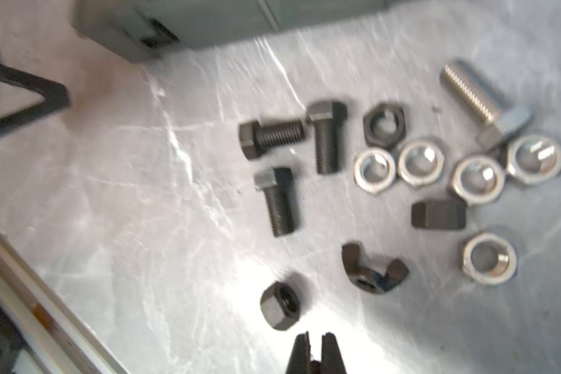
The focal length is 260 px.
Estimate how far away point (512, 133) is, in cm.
12.4
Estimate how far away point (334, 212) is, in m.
0.165
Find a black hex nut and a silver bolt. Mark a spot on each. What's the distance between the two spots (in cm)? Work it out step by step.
Black hex nut: pixel (435, 214), depth ≈ 12.6 cm
Silver bolt: pixel (503, 118), depth ≈ 12.1 cm
Gap in the image plane ≈ 5.2 cm
Depth gap = 12.6 - 12.1 = 0.5 cm
Distance = √(gap in the image plane² + depth gap²) = √(5.2² + 0.5²) = 5.2 cm
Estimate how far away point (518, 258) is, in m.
0.133
